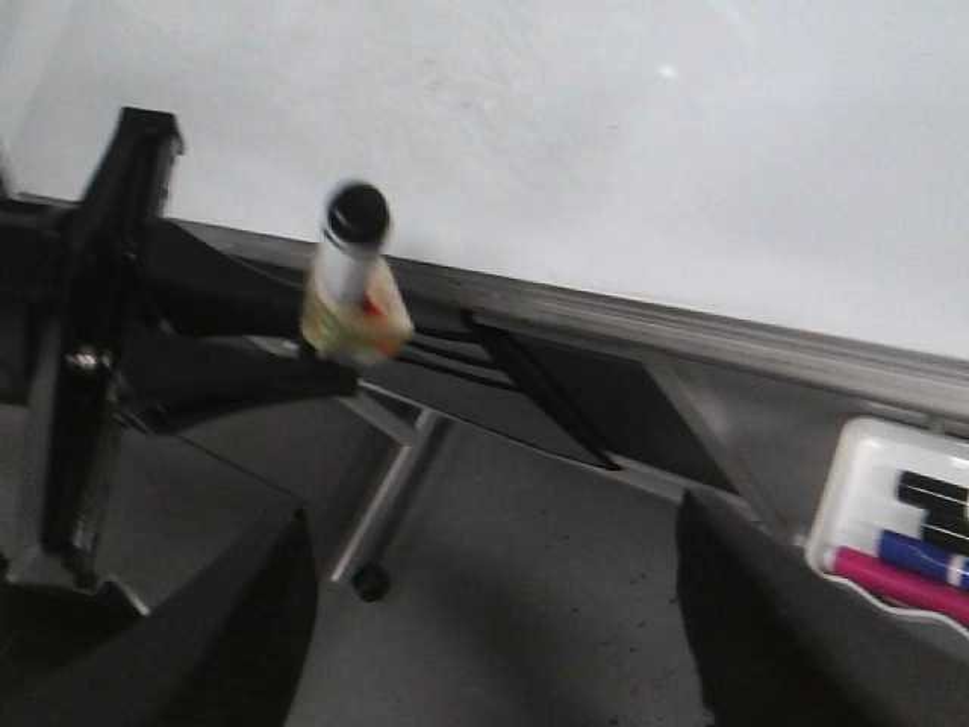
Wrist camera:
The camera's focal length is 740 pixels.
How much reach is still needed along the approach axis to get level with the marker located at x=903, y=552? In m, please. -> 0.192
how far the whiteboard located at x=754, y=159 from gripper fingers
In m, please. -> 0.184
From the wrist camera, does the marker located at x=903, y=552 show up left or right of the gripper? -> right
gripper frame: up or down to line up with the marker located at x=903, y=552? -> down
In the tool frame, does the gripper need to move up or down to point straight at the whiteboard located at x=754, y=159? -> up
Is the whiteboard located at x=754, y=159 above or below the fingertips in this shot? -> above
